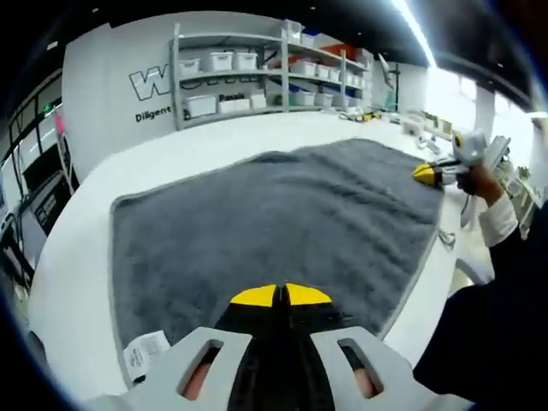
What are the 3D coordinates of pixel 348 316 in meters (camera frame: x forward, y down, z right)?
(0.110, 0.084, 0.054)

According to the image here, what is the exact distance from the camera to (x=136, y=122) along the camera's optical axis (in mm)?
1703

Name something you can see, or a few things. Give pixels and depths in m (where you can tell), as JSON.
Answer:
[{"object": "white table", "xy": [78, 258]}, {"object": "grey towel", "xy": [274, 214], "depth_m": 0.215}, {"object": "sewn label", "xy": [144, 349]}]

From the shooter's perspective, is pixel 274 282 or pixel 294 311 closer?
pixel 294 311

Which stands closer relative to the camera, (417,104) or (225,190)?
(225,190)

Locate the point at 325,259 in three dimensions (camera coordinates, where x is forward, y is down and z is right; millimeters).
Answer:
(158, 51, 45)

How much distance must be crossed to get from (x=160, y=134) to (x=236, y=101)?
46.33 inches

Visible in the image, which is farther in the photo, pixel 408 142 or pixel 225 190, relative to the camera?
pixel 408 142

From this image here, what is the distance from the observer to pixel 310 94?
8.814 ft

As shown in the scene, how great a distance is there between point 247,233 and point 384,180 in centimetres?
26.2

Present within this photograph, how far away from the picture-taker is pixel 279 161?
35.0cm

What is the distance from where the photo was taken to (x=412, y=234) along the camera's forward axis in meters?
0.176

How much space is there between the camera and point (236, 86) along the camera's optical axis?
2368 mm

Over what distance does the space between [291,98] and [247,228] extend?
129.77 inches

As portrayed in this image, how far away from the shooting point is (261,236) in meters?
0.185

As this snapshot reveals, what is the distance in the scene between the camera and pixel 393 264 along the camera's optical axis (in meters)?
0.146

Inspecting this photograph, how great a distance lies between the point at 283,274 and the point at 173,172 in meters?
0.332

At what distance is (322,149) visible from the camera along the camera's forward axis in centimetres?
42.4
